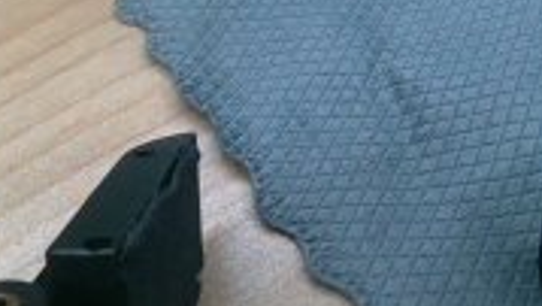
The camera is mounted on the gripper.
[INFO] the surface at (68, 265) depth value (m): 0.067
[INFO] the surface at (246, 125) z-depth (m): 0.121
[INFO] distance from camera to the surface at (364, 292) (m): 0.104
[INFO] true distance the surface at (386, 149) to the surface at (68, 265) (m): 0.066
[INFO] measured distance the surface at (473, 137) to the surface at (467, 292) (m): 0.028
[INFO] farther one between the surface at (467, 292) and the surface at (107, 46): surface at (107, 46)
